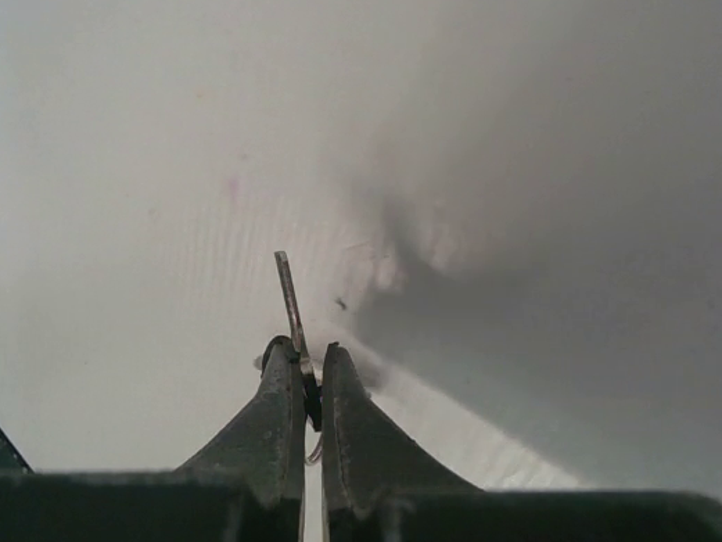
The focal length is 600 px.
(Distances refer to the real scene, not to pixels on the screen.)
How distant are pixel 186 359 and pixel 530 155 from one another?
0.470 feet

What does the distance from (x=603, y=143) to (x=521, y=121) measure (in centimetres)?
1.6

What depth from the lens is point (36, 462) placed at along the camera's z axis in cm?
34.5

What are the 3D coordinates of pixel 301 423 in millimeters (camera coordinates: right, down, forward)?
(-10, 24, 93)

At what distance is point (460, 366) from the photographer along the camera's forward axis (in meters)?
0.140

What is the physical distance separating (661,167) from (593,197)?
0.012 m

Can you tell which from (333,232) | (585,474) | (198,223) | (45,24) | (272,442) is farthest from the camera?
(45,24)

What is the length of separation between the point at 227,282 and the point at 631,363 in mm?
116

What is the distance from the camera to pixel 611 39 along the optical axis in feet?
0.341

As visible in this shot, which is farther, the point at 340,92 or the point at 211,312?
the point at 211,312

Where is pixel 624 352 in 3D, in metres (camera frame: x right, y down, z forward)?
(0.050, 0.016, 0.116)

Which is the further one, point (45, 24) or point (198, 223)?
point (45, 24)

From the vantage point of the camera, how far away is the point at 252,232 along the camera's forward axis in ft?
0.561

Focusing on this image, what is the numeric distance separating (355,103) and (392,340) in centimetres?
5.8

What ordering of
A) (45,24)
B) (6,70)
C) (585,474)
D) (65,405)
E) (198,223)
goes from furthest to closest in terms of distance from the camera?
(65,405)
(6,70)
(45,24)
(198,223)
(585,474)

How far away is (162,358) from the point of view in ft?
0.723

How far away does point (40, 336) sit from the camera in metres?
0.287

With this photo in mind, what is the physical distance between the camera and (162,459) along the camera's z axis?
0.795ft

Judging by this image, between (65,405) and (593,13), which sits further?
(65,405)

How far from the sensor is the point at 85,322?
25.3 centimetres

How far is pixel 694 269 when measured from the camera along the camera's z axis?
0.106 m

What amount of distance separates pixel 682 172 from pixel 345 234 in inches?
2.95

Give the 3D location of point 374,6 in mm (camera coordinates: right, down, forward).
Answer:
(3, -56, 129)
